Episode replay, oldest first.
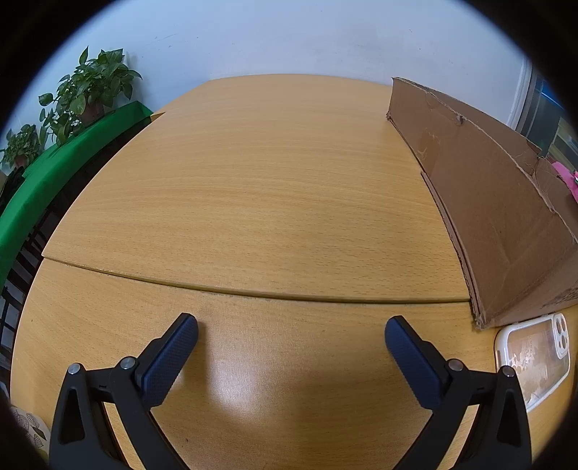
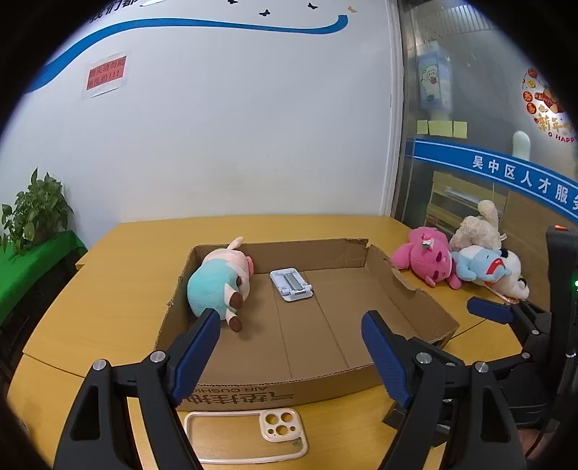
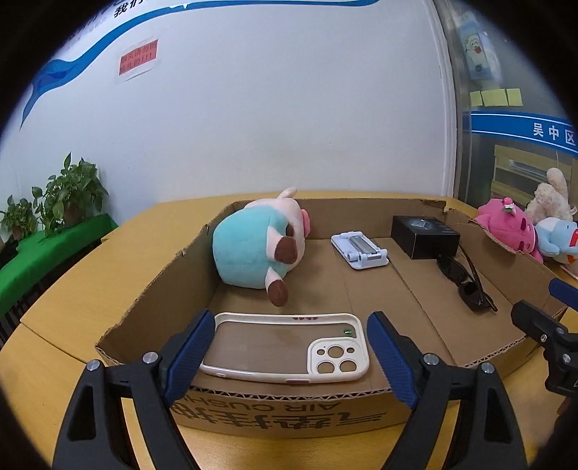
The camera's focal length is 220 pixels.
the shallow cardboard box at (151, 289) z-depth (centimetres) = 14.8
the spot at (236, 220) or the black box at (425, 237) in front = spot at (236, 220)
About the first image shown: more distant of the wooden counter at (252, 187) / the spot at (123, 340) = wooden counter at (252, 187)
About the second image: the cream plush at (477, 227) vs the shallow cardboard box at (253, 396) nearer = shallow cardboard box
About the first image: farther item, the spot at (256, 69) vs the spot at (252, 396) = spot at (256, 69)
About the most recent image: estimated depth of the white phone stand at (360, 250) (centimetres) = 32.4
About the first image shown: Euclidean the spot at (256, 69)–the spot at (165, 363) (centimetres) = 87.9
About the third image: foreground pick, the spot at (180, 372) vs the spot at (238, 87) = spot at (180, 372)
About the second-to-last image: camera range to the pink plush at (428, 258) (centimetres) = 49.8
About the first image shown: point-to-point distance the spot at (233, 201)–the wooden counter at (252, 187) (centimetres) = 2.2
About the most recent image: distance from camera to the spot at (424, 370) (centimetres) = 6.2
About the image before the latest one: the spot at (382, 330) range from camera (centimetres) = 9.0
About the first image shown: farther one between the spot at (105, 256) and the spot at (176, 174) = spot at (176, 174)
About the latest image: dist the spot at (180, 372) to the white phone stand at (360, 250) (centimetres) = 29.9
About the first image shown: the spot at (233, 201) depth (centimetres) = 17.6
